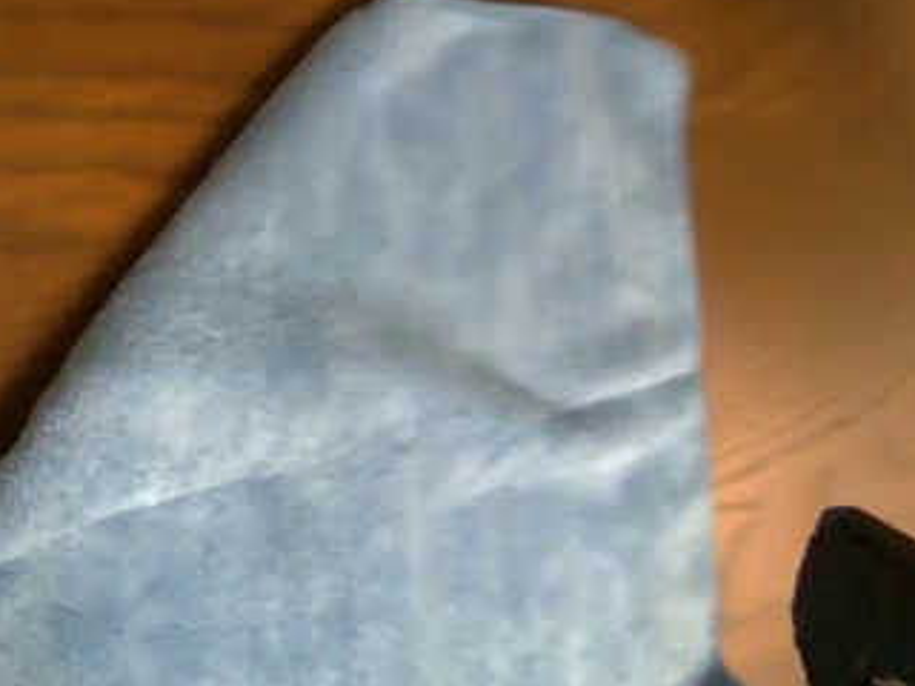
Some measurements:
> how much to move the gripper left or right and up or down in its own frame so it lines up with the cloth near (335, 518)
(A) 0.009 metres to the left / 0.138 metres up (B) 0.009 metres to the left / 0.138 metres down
(B) 0.009 metres to the left / 0.138 metres down
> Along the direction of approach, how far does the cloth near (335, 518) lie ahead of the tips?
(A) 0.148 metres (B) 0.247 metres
(A) 0.148 metres
